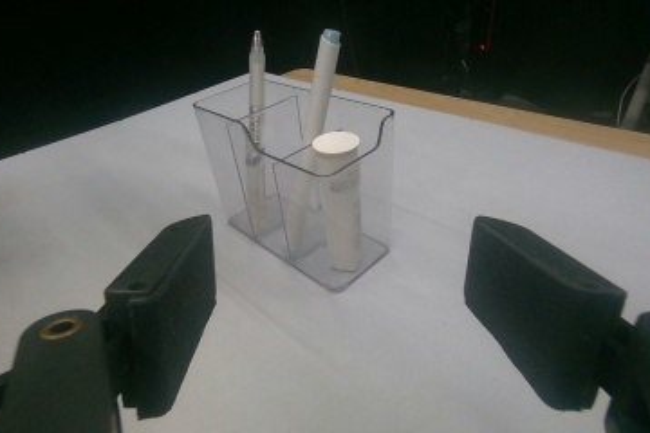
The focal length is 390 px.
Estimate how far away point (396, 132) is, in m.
0.427
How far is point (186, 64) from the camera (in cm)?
96.5
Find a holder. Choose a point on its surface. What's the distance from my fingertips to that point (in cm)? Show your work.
Where the fingertips would meet: pixel (329, 239), depth ≈ 11.2 cm
Holder: pixel (269, 177), depth ≈ 23.5 cm
Forward = object depth − fingertip depth = 23.5 − 11.2 = 12.3 cm
Right of the fingertips ≈ -2.6 cm
Down from the fingertips ≈ -3.0 cm
Distance = √(forward² + right² + down²) = √(12.3² + (-2.6)² + (-3.0)²) = 12.9 cm
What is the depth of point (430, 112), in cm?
46.1
